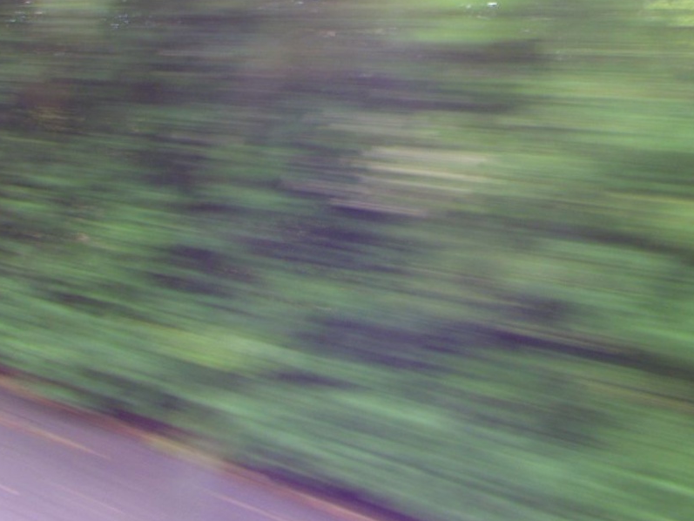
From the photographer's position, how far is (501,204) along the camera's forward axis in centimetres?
357

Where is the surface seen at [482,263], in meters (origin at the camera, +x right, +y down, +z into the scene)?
(0.56, 0.01, 3.50)

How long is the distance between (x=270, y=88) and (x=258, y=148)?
1.09 feet

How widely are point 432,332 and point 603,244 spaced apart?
2.71 feet

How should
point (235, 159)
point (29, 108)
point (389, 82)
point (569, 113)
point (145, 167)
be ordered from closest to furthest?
point (569, 113) < point (389, 82) < point (235, 159) < point (145, 167) < point (29, 108)

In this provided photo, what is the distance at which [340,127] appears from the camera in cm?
390

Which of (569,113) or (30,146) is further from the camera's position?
(30,146)

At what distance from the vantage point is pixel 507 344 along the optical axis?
380 centimetres

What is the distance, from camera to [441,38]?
353 cm

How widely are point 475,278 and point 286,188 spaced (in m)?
1.43

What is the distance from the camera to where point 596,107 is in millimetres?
3298

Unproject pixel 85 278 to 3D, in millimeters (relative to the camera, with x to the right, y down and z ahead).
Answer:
(-1483, 94, 4926)

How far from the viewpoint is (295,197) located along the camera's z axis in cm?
430

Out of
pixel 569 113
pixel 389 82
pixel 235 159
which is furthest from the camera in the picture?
pixel 235 159

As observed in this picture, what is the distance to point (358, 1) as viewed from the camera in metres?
3.03

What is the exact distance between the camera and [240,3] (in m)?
3.66

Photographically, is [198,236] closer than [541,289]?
No

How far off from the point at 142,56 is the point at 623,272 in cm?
275

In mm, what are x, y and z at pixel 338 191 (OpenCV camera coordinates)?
(-39, -313, 4030)

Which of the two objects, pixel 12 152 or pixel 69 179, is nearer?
pixel 69 179

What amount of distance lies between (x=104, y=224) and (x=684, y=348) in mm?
3138

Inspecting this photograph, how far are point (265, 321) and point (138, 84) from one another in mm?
1510

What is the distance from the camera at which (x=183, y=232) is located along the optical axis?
4804 millimetres
